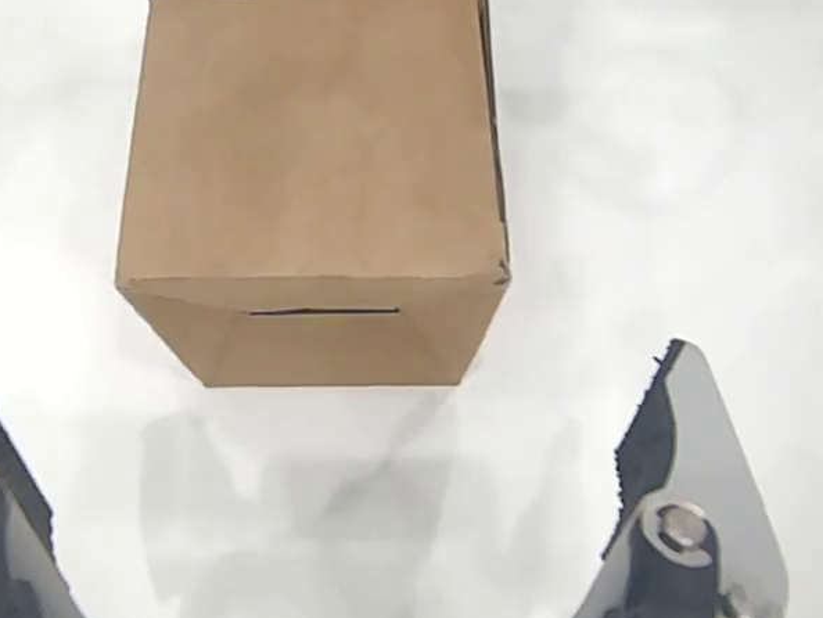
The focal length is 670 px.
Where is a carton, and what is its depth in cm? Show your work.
Location: (316, 155)
Endpoints: (130, 148), (498, 148)
Size in the image = 498 - 130 = 368 px
True size ≈ 8.0 cm
Depth = focal length · true size / size in the image = 670 · 8.0 / 368 = 14.6 cm
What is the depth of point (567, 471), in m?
0.195
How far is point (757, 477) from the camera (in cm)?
19.2
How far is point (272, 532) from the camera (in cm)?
19.1
